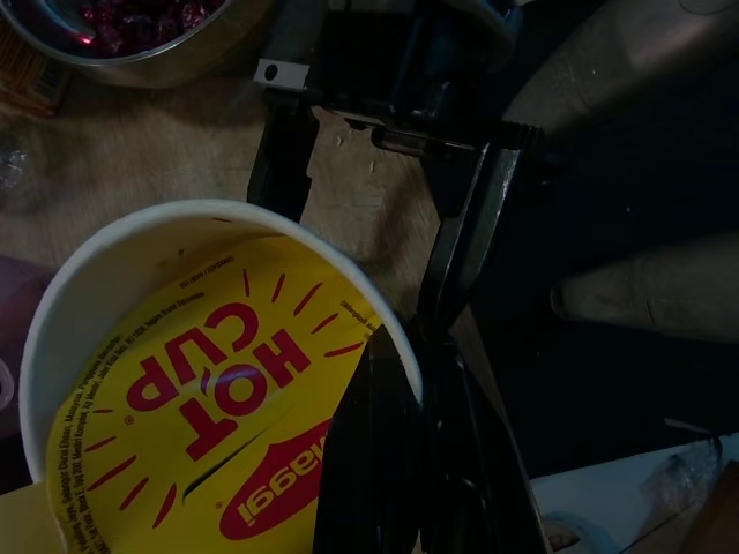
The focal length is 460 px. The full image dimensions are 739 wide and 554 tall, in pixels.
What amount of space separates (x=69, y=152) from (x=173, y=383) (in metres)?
0.28

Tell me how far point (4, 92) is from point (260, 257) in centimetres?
28.7

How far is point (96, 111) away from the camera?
0.31m

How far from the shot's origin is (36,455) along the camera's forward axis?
10.2 cm

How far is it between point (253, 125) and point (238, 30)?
0.219 feet

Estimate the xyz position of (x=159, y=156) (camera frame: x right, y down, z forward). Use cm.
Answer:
(-13.8, -8.0, 30.2)

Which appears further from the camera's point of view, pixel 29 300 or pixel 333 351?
pixel 29 300

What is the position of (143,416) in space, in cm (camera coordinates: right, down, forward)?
(-5.5, 3.3, 11.1)

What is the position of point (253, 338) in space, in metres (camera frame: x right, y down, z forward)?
(-0.030, 0.016, 0.121)

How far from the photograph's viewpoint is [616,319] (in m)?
0.54

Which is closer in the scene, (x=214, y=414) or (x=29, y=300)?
(x=214, y=414)

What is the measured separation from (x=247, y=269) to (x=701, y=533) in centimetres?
98.3

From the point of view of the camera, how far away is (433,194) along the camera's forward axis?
271 mm

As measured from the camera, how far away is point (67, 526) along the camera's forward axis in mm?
98

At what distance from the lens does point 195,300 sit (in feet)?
0.39

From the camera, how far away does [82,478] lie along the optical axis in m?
0.10

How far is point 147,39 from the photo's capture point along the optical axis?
27.4 centimetres

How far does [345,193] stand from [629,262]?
36.9 cm

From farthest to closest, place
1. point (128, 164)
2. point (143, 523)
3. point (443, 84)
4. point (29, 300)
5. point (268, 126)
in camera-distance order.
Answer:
point (128, 164) → point (29, 300) → point (268, 126) → point (443, 84) → point (143, 523)

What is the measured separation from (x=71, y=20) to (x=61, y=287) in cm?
24.9

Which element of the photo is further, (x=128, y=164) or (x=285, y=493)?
(x=128, y=164)

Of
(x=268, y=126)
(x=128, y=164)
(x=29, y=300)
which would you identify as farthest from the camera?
(x=128, y=164)

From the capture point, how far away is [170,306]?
0.12 meters
